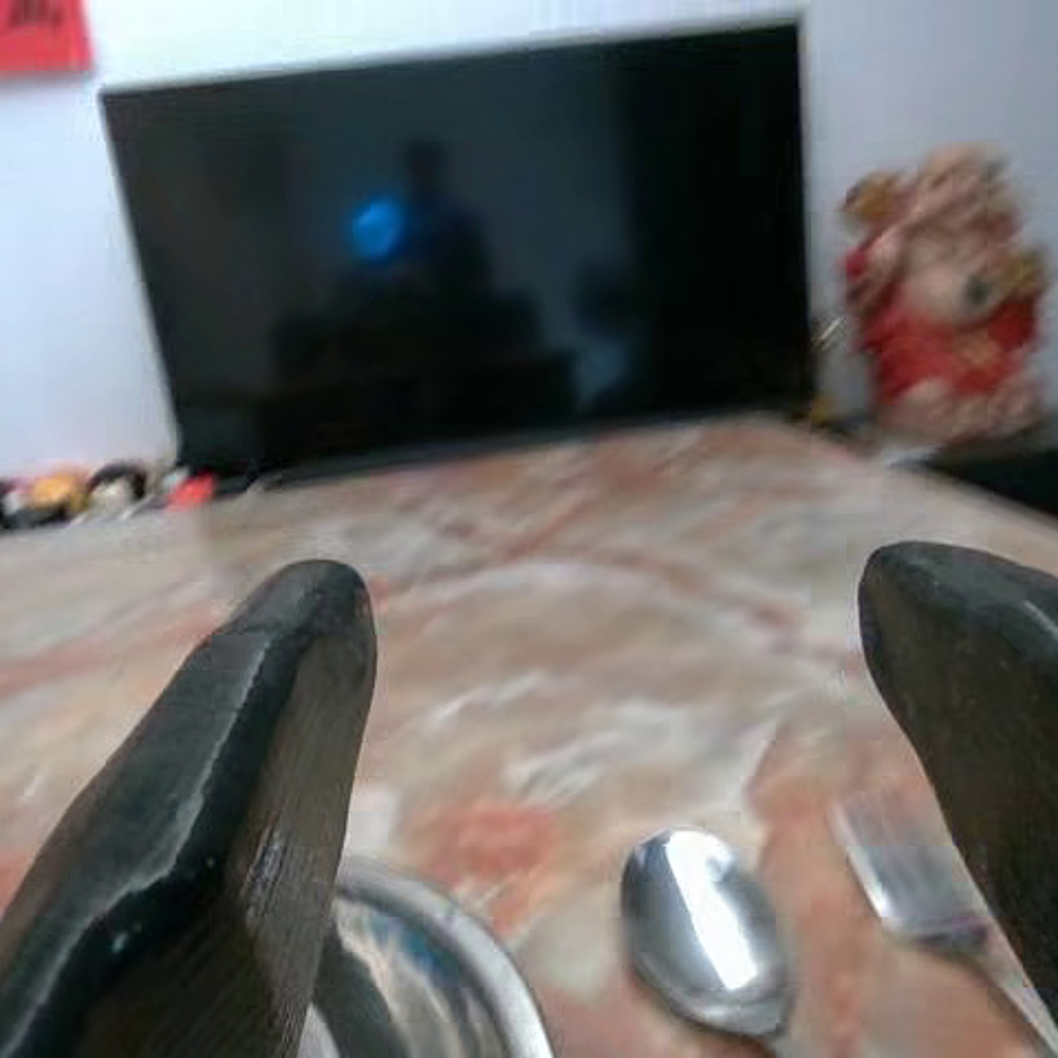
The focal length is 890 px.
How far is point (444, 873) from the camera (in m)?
0.29
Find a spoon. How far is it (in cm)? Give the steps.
Position in the image: (706, 929)
Edges: (630, 960), (778, 923)
Size in pixels = sqrt((778 - 630)^2 + (960 - 923)^2) = 153 px
Actual size: about 4.0 cm
Depth = focal length * actual size / size in pixels = 890 * 4.0 / 153 = 23.3 cm
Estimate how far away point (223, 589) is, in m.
0.61
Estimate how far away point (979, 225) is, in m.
1.42
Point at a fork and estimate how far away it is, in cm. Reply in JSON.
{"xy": [926, 884], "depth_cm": 25.5}
